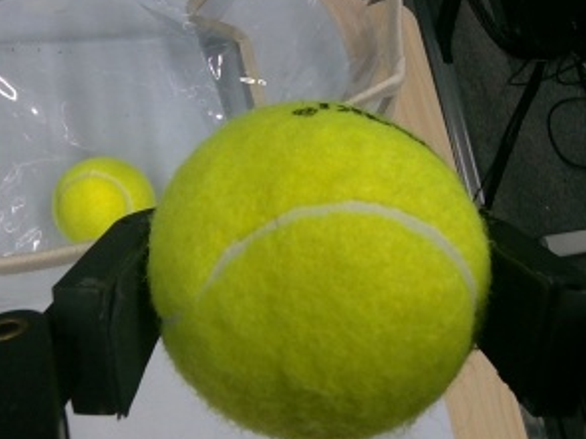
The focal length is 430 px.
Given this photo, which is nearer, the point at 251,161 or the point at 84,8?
the point at 251,161

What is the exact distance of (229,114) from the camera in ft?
1.238

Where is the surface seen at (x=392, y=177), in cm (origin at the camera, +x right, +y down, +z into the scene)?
(1.6, -0.7, 6.9)

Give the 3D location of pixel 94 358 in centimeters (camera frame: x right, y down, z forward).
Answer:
(-3.1, 2.2, 6.7)

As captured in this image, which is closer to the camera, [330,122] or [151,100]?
[330,122]

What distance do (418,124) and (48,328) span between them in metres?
0.459

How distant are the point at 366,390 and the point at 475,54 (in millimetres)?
1596

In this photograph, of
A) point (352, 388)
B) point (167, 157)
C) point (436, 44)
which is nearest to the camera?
point (352, 388)

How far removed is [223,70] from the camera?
0.382 meters

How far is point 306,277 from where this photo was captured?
6.3 cm

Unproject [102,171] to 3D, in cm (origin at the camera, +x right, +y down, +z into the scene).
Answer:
(-12.3, -3.1, 27.3)

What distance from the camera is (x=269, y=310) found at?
2.53 inches

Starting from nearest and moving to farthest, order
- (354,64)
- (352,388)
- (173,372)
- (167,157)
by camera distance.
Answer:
(352,388)
(354,64)
(173,372)
(167,157)

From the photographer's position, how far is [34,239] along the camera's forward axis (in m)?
0.305

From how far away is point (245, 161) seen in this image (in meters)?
0.071

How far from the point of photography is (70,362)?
0.221 ft

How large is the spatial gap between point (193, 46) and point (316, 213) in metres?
0.361

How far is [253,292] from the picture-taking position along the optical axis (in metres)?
0.065

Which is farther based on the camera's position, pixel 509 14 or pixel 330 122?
pixel 509 14

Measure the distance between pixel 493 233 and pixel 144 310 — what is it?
70 millimetres

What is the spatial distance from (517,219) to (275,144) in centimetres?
145.7

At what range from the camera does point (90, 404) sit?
70mm

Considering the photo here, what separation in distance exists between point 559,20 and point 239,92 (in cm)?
137.6
